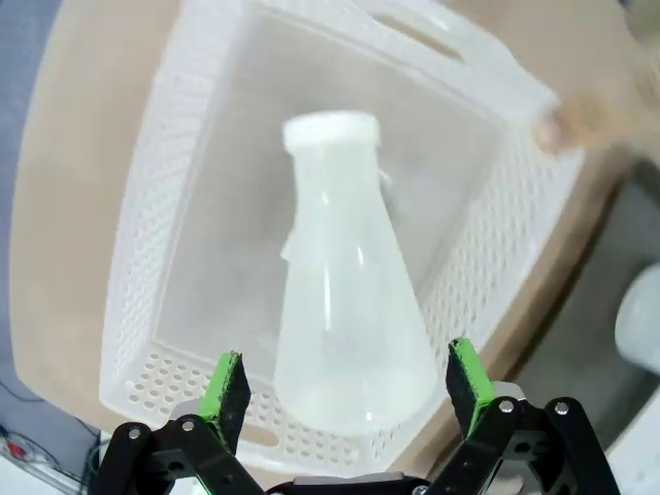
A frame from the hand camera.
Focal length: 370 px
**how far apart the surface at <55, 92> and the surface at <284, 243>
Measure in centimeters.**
21 cm.

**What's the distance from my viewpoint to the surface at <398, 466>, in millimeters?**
350 mm.

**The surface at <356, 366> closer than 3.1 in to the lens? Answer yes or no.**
No.

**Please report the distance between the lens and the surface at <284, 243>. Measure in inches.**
10 in.

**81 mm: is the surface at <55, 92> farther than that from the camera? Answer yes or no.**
Yes.

